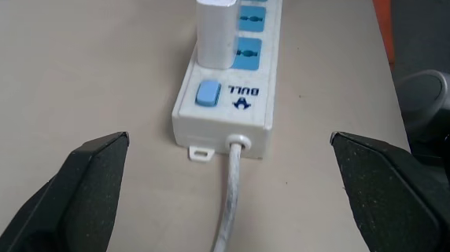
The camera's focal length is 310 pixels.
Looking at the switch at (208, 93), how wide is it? 13mm.
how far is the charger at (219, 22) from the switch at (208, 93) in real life 39mm.
